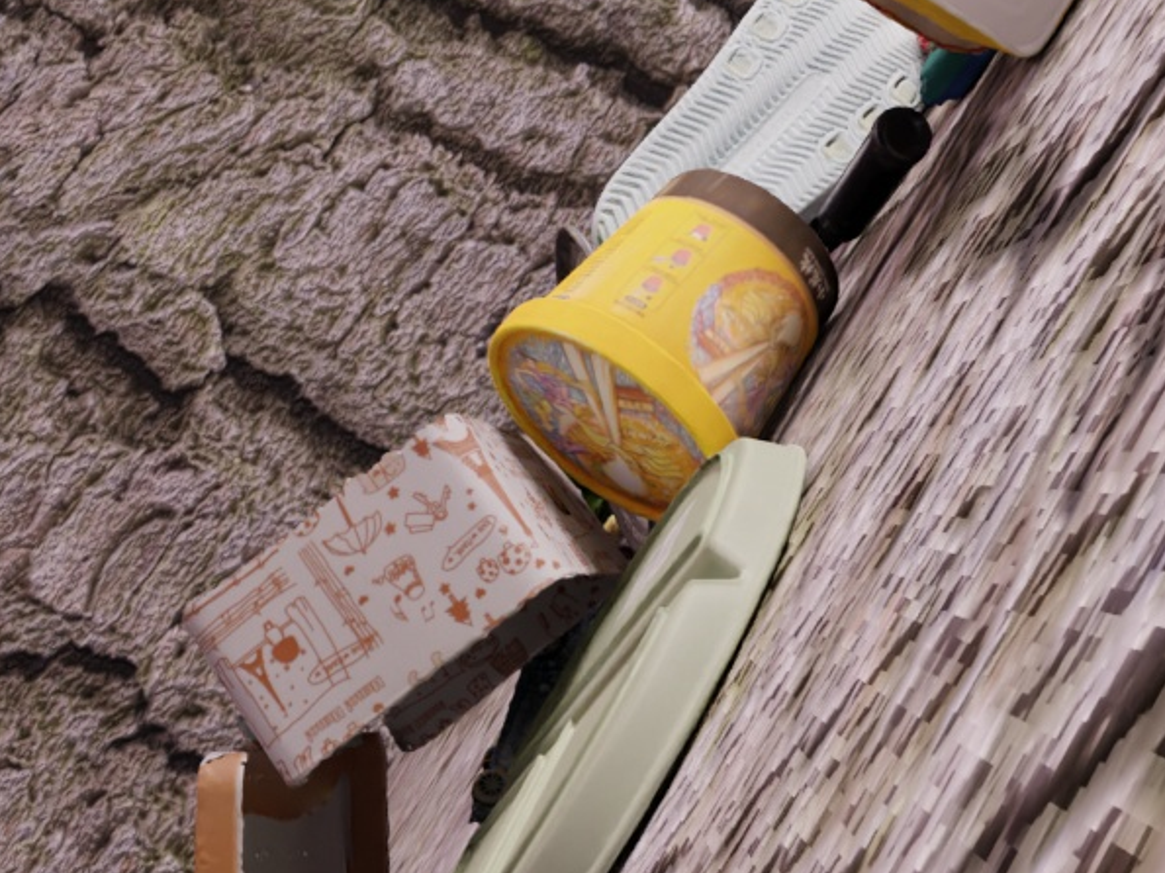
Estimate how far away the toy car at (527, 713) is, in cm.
83.3
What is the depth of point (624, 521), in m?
0.922
